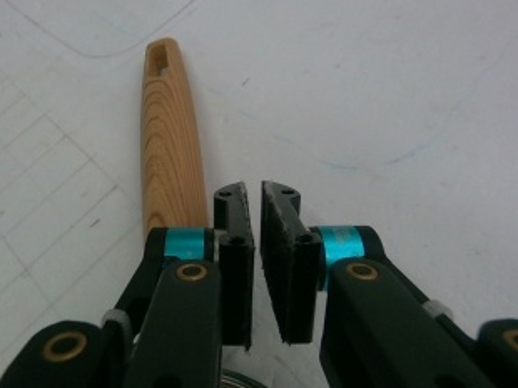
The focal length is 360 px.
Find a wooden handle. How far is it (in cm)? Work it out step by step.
Location: (172, 169)
Opposite edges: (142, 138), (197, 132)
Span in pixels = sqrt((197 - 142)^2 + (138 - 132)^2) = 55 px
True span: about 2.1 cm
Distance = focal length * true span / span in pixels = 360 * 2.1 / 55 = 13.7 cm
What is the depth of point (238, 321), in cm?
7.5
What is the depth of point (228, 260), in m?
0.074
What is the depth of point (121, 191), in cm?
14.8
